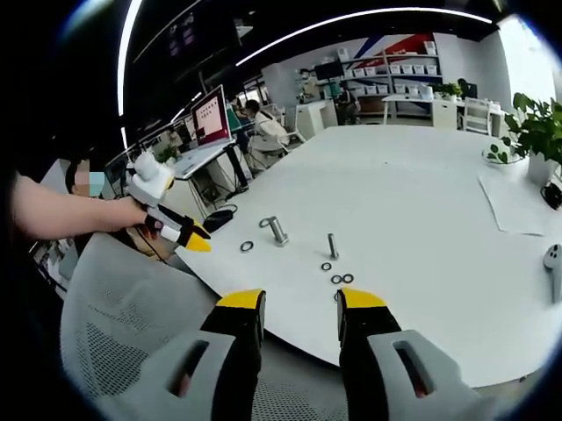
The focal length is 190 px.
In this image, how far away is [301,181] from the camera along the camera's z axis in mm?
622

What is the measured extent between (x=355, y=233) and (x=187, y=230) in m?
0.322

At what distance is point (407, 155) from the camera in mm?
575

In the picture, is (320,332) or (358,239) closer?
(320,332)

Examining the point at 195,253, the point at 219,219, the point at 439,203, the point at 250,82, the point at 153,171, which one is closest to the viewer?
the point at 153,171

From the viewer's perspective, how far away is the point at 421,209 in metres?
0.355

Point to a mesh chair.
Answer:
[114,333]

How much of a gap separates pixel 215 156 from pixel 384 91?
5480 millimetres

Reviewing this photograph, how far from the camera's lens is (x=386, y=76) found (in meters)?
3.743

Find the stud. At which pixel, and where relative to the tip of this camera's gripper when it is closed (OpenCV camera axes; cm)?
(277, 230), offset (-4.6, -1.2, 25.4)

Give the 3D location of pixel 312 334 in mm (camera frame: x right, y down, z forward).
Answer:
(27, 183, 225)

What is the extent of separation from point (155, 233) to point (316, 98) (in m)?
5.274

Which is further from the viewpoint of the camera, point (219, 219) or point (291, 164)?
point (291, 164)

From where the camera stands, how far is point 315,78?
4.153 metres

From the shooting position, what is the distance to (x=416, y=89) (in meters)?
2.268

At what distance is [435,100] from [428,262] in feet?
10.034

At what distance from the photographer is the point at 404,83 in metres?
3.549

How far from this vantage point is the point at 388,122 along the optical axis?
3843 millimetres

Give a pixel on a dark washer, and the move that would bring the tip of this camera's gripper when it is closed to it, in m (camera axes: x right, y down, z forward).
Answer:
(247, 246), offset (-0.124, 0.035, 0.301)

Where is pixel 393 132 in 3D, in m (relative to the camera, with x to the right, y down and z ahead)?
(0.524, -0.403, 0.810)
